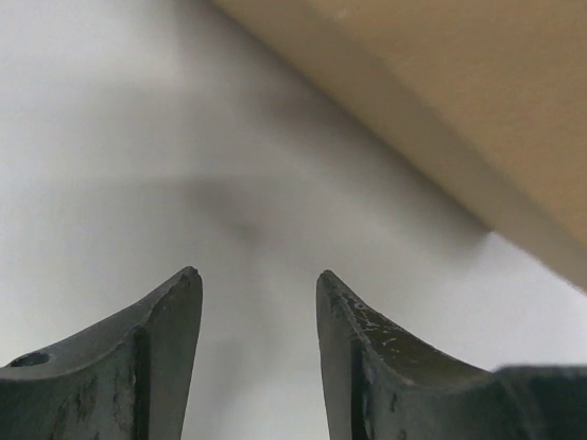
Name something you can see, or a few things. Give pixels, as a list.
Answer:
- box [570,117]

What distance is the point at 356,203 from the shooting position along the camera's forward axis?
0.257 metres

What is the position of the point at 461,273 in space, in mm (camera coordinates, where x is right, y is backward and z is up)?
(100, -278, -32)

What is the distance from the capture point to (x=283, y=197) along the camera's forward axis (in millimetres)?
236

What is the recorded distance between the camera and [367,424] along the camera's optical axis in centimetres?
7.1

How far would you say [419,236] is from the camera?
10.67 inches

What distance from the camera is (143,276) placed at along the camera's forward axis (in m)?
0.192

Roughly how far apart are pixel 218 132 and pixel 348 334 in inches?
6.32

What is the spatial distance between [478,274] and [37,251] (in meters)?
0.241

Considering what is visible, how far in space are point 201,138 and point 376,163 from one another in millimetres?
106

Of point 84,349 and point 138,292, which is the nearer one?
point 84,349

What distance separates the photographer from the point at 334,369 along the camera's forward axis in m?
0.108

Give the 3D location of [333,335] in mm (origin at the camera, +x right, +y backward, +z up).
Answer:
(10, -111, -28)

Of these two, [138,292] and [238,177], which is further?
[238,177]

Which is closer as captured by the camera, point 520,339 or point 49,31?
point 49,31

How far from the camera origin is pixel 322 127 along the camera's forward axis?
26.1 cm

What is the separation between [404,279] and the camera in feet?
0.842

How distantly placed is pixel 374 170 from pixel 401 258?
0.053 metres
